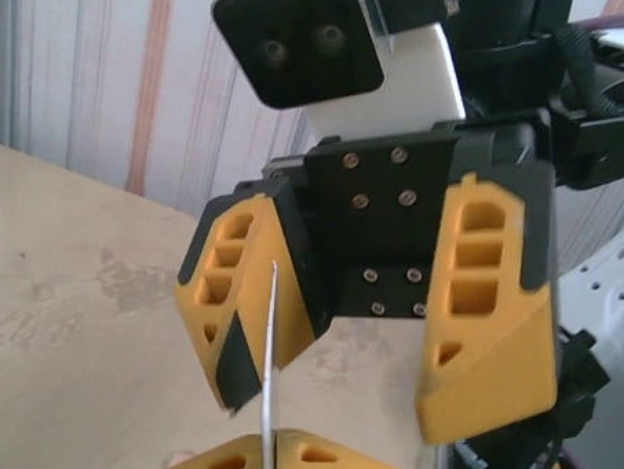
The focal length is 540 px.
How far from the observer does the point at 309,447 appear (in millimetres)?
82

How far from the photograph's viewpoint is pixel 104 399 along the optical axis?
412 mm

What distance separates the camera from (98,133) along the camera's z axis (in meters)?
0.80

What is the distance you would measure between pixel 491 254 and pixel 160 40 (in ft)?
2.30

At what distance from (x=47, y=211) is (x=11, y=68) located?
300mm

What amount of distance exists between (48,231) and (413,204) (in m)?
0.54

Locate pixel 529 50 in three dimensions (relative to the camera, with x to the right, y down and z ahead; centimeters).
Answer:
(8.1, -6.8, 21.0)

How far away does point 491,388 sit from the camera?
0.12 meters

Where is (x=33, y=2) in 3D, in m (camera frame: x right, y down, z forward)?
(-0.395, -0.330, 0.740)

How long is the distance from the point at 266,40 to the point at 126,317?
415 millimetres

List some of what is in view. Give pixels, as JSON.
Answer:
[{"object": "thin credit card", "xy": [272, 345]}]

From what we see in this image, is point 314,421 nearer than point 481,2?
No

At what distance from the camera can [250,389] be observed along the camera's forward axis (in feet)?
0.46

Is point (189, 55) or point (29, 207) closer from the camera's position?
point (29, 207)

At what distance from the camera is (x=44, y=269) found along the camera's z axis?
53.4 centimetres

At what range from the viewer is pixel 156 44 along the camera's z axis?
28.74 inches

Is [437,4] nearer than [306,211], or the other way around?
[437,4]

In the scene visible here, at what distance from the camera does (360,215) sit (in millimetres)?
184
